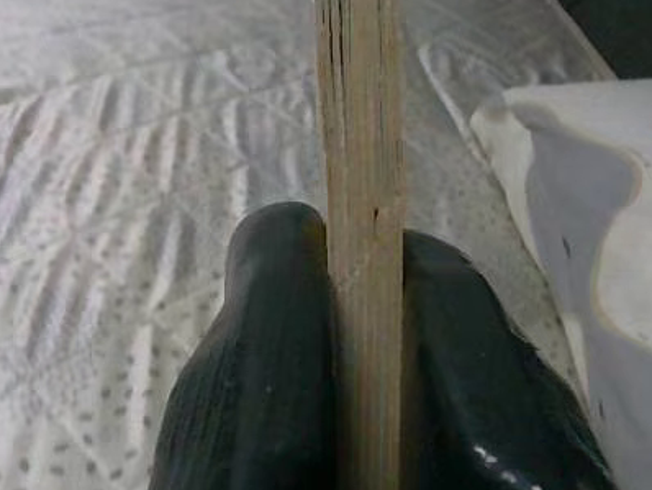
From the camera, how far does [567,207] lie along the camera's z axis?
601 mm

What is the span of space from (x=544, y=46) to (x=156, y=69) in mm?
626

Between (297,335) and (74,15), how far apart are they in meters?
0.82

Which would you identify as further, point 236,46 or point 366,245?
point 236,46

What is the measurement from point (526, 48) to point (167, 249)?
0.71 m

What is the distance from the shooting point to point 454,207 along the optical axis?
0.69 m

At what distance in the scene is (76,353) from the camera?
0.46 meters

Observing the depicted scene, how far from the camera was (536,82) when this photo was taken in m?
0.95

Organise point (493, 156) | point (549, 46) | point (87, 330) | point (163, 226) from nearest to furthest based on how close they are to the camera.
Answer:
1. point (87, 330)
2. point (163, 226)
3. point (493, 156)
4. point (549, 46)

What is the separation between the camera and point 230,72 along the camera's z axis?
2.516 ft

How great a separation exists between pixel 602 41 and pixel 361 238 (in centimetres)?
112.7

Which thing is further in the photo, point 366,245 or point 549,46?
point 549,46

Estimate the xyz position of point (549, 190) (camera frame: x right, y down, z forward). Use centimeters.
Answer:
(21.0, -5.2, 63.1)

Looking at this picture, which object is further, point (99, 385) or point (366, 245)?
point (99, 385)

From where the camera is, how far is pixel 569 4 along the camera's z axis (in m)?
1.15

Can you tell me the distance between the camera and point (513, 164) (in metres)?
0.70

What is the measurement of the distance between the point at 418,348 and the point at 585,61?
1.09 metres

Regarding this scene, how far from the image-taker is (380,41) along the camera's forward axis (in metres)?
0.08

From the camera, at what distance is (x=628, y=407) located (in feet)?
1.54

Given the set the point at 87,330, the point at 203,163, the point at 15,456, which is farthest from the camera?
the point at 203,163

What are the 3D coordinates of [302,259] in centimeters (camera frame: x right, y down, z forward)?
(-0.3, 0.2, 7.7)

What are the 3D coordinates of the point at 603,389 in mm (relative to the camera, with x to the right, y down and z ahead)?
(201, 104, 495)
